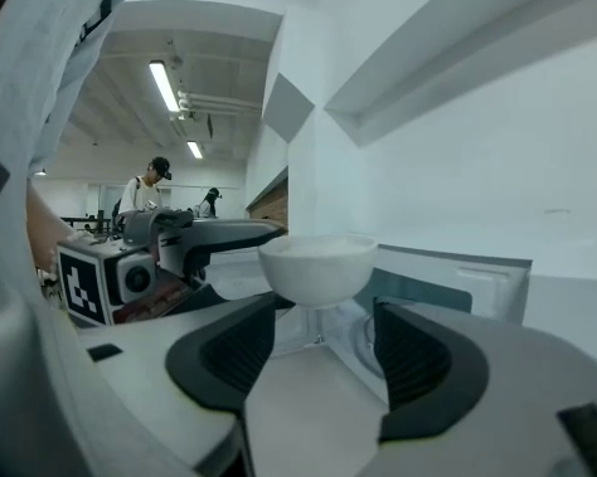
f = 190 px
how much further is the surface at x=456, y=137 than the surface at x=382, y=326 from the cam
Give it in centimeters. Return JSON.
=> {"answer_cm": 19.9}
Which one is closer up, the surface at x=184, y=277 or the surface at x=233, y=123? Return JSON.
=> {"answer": "surface at x=184, y=277"}
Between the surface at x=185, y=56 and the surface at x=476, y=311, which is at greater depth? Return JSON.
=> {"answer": "surface at x=185, y=56"}
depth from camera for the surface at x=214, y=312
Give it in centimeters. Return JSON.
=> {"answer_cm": 9.1}
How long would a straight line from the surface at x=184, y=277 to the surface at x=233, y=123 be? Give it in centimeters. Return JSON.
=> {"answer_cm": 373.9}
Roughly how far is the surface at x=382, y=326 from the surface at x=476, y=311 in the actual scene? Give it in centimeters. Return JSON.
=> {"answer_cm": 8.7}
